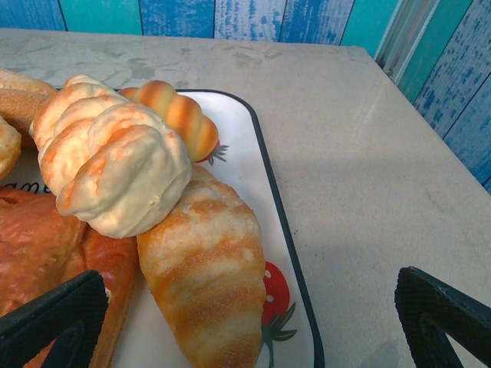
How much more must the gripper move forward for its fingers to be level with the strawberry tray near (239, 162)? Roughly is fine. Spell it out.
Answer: one hundred fifty-one millimetres
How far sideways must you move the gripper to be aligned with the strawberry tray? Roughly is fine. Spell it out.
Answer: eight millimetres to the left
